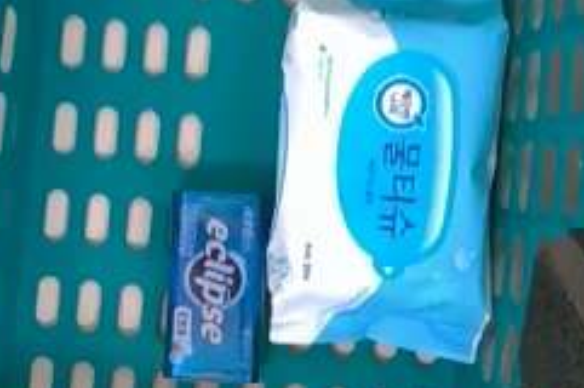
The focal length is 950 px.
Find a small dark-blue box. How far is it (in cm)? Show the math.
Position in the image: (214, 299)
Edges: (211, 379), (223, 193)
Size in pixels = √((223 − 211)² + (379 − 193)²) = 186 px
Actual size ≈ 7.5 cm
Distance from the camera = focal length × actual size / size in pixels = 950 × 7.5 / 186 = 38.3 cm
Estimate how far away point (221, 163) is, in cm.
40.3
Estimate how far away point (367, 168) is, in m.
0.353
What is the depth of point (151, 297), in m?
0.407
